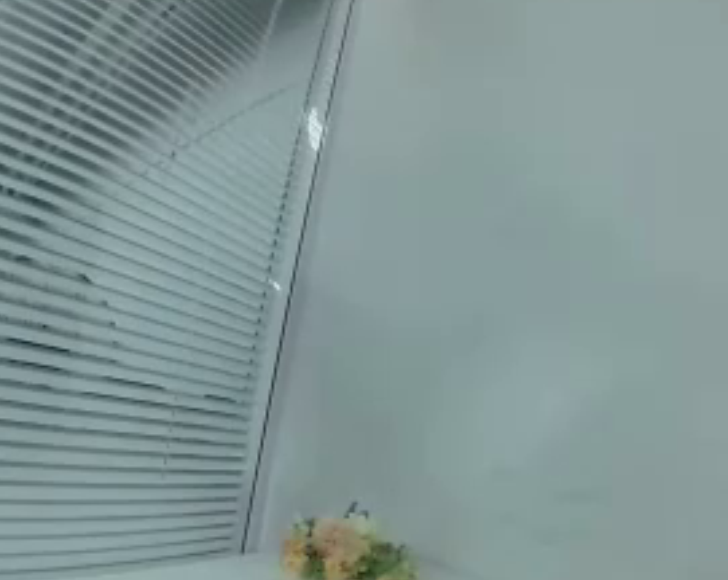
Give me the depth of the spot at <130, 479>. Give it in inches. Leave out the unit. 17.3
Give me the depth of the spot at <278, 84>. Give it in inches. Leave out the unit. 30.3
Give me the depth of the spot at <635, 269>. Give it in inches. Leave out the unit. 24.3
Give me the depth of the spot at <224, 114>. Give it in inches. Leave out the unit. 25.8
